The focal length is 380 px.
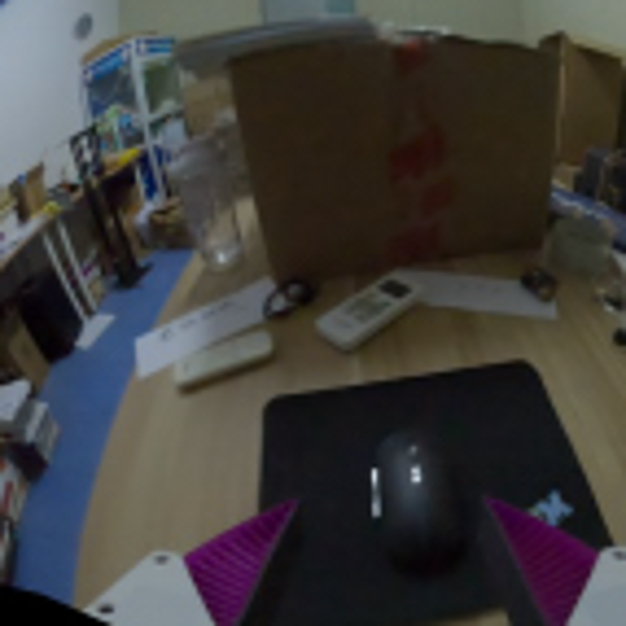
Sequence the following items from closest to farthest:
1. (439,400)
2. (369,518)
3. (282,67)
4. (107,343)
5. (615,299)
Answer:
1. (369,518)
2. (439,400)
3. (282,67)
4. (615,299)
5. (107,343)

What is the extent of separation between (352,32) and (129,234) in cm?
275.4

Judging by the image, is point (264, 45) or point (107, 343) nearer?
point (264, 45)

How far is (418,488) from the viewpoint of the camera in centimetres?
21.2

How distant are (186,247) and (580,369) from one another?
2667 mm

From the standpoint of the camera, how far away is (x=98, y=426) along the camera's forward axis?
1416 mm

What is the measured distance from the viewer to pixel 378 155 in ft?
1.370

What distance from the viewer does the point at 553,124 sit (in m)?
0.392

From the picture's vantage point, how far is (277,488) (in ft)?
0.903

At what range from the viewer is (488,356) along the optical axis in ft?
1.160

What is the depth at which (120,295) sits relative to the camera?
7.684 feet

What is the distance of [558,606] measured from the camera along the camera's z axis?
0.181ft

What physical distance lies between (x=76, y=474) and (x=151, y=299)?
1196mm

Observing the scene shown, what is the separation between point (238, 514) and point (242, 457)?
0.055 meters

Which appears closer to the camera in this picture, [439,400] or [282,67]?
[439,400]

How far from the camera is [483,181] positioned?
1.456 feet

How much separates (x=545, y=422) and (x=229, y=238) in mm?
498

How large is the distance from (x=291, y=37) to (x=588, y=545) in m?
0.560

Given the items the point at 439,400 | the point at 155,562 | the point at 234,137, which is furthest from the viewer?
the point at 234,137

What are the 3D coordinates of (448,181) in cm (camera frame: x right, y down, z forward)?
(16.3, -17.0, 44.2)

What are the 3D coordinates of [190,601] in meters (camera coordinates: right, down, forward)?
(-0.035, 0.069, 0.071)

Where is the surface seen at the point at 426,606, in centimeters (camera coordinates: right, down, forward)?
(6.4, 18.2, 17.9)

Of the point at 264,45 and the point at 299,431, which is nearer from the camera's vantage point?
the point at 299,431
